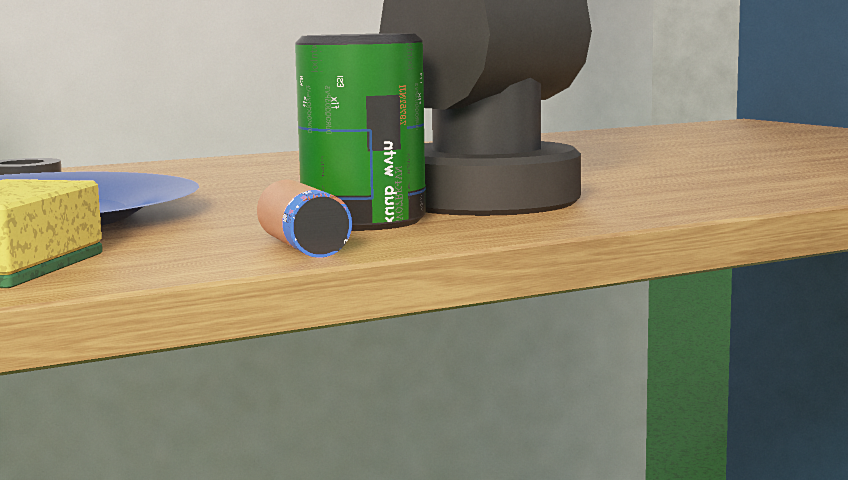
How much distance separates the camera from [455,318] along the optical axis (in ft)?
4.747

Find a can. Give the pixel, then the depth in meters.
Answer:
(363, 124), 0.670 meters

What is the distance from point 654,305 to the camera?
310.1cm

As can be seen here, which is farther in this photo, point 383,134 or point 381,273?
point 383,134

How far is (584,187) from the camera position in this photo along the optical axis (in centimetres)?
84.2

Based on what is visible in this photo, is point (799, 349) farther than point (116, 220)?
Yes

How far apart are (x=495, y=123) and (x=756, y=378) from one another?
0.769 m

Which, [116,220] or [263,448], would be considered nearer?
[116,220]

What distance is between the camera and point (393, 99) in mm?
673

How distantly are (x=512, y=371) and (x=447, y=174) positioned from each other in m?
0.804

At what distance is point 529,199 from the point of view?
0.728 meters

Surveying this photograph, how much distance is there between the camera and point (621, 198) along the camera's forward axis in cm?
78.8

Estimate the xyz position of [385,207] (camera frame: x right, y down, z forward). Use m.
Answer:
(-0.022, -0.018, 0.681)

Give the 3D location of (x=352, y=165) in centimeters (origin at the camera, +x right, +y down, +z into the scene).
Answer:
(-4.0, -4.2, 67.4)

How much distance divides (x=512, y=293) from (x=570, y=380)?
3.054ft

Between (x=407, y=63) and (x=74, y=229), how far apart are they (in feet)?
0.672

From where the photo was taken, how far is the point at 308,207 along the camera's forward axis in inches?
23.70

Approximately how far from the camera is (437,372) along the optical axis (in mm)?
1446
